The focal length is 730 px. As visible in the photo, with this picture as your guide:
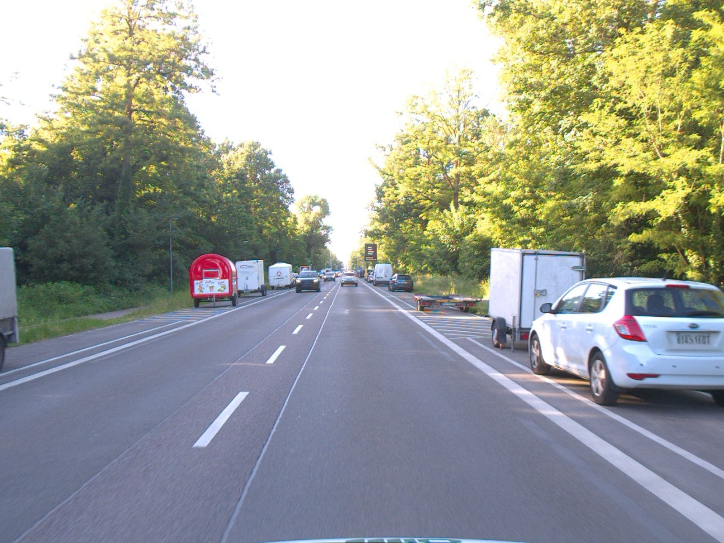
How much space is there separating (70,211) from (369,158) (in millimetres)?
35940

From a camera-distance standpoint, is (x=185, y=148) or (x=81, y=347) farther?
(x=185, y=148)

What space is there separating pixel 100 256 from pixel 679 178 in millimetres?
26463

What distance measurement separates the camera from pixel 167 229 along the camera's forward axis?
51.2m

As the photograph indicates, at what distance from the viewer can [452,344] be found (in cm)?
1616

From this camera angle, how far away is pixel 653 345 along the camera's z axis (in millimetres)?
8310

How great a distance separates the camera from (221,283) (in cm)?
3519

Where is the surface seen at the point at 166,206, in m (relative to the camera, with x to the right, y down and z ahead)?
(-12.25, -3.91, 45.84)

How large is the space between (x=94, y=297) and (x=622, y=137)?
24500mm

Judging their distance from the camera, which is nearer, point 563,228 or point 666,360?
point 666,360

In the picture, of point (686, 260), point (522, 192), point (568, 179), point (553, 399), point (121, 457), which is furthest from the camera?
point (522, 192)

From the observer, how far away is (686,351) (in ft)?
24.2

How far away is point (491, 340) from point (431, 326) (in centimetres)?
417

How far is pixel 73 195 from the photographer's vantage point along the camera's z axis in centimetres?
4488

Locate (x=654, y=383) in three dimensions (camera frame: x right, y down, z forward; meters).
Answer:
(3.31, 1.21, 8.26)

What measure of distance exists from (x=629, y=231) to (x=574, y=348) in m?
20.8

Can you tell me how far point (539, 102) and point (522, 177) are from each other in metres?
11.4

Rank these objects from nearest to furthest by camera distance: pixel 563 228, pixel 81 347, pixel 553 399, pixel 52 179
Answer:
pixel 553 399 → pixel 81 347 → pixel 563 228 → pixel 52 179

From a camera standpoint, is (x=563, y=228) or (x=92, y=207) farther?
(x=92, y=207)

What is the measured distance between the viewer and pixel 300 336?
17.4m

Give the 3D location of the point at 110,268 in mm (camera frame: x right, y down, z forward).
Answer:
(-12550, -136, 36541)

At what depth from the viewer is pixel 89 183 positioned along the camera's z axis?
45102 millimetres

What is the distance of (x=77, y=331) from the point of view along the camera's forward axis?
21433 millimetres
